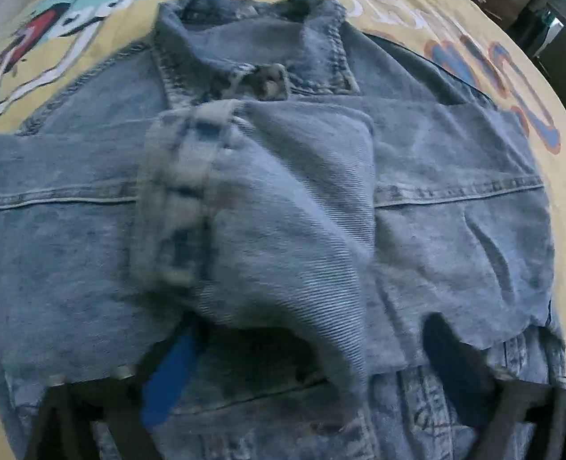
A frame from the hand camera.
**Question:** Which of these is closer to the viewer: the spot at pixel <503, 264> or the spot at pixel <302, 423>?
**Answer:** The spot at pixel <302, 423>

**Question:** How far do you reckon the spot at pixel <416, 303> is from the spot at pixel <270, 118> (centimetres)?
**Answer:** 10.4 cm

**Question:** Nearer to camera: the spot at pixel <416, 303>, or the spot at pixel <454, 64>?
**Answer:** The spot at pixel <416, 303>

